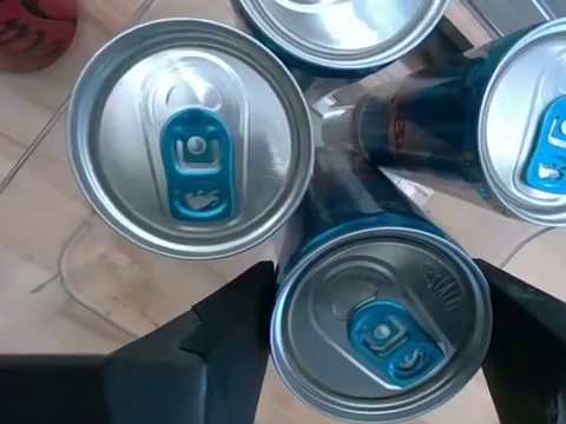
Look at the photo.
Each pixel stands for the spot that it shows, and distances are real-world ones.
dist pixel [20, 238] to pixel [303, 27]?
0.213 m
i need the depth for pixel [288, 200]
0.088 m
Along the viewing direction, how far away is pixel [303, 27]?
0.081 m
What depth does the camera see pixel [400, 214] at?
0.084 m
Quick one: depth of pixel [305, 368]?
0.088 m
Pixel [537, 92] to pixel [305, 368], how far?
0.085 m
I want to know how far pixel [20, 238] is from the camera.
0.226 m
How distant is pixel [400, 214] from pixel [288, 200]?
0.025 m
